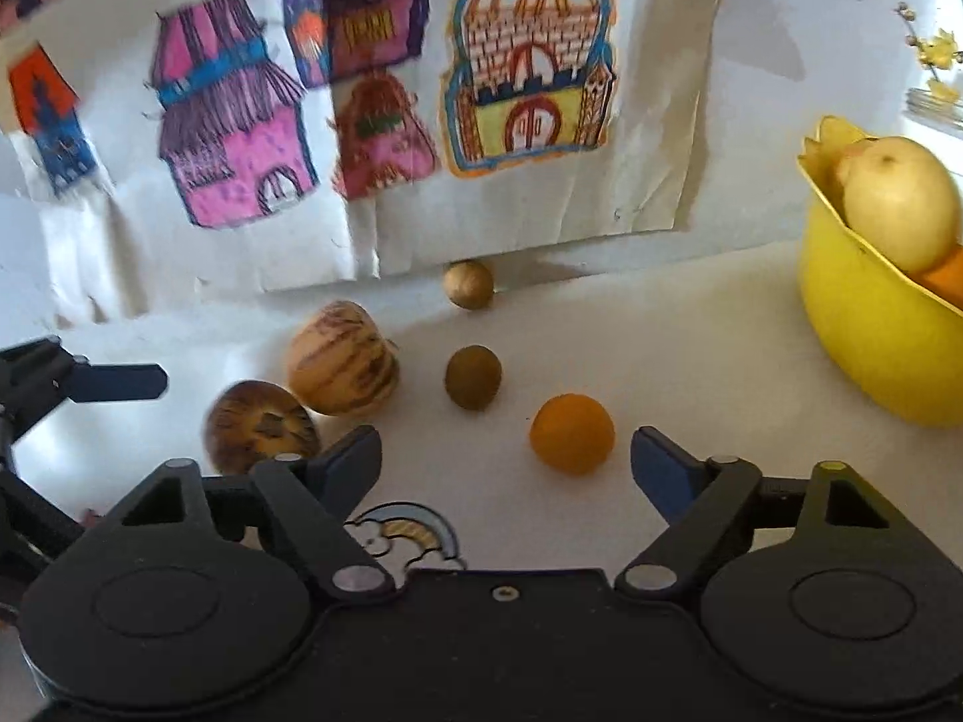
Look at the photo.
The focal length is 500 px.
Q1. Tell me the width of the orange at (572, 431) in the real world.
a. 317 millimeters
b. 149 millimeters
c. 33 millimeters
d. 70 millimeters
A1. c

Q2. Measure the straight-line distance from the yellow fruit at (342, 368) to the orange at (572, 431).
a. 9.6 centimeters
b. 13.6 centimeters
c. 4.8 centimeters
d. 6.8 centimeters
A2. a

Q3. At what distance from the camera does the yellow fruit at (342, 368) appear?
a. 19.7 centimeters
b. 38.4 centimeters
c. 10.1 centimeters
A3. a

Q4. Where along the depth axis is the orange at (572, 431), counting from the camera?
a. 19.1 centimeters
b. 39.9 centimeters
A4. a

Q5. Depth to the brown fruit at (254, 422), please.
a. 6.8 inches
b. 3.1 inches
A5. a

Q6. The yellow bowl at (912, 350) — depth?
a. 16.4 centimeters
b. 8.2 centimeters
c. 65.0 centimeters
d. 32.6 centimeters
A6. a

